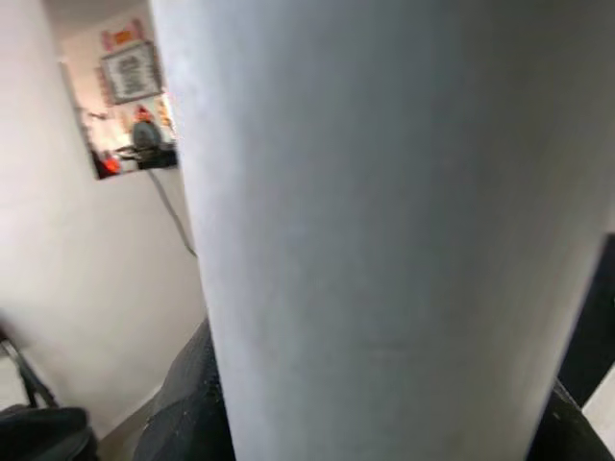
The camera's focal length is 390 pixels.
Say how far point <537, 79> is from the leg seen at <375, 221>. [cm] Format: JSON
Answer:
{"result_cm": 2.3}
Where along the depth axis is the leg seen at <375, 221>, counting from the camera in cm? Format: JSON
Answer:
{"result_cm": 4.7}
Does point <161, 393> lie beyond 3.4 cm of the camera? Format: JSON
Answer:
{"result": true}
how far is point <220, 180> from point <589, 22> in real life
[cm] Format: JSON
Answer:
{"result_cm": 4.6}
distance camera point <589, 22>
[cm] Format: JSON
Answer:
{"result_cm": 4.2}
